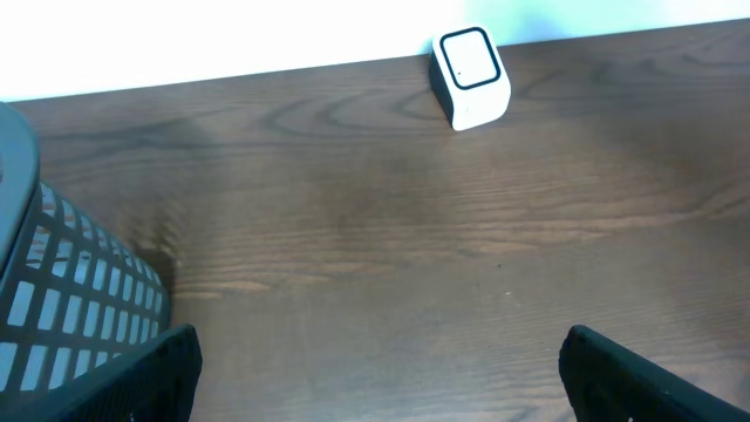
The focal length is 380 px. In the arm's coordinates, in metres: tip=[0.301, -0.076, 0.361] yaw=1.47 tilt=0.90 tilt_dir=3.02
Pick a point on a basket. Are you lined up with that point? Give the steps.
Basket: pixel (84, 304)
Spot straight below the gripper: (368, 380)
Error right in the picture ≈ -0.219 m
Error up in the picture ≈ 0.046 m
Picture right, in the arm's axes = (cos(yaw), sin(yaw)) = (cos(1.47), sin(1.47)) = (0.101, 0.995)
Picture up, in the arm's axes = (-sin(yaw), cos(yaw)) = (-0.995, 0.101)
Move = error right * picture right + error up * picture up = -0.219 * (0.101, 0.995) + 0.046 * (-0.995, 0.101) = (-0.068, -0.213) m
New position = tip + move = (0.301, -0.076) + (-0.068, -0.213) = (0.233, -0.289) m
Length of the move = sqrt((-0.068)^2 + (-0.213)^2) = 0.224 m
Lined up (within 0.02 m)? 0.224 >= 0.02, so no
